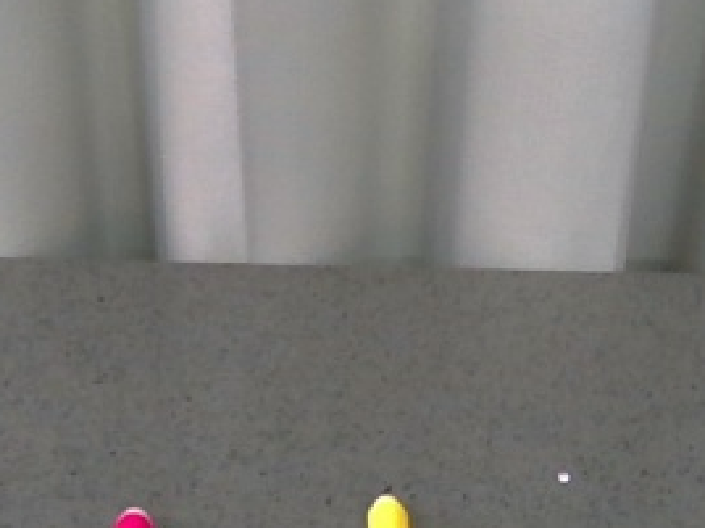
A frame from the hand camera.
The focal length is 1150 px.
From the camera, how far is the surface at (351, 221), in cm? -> Approximately 66.5 cm.
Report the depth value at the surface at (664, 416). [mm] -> Approximately 544 mm.
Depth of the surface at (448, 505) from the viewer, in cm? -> Approximately 48.4 cm.
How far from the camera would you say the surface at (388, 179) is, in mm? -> Approximately 666 mm.
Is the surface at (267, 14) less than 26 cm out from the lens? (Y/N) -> N.
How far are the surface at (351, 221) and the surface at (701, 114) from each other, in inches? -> Approximately 8.0 in.
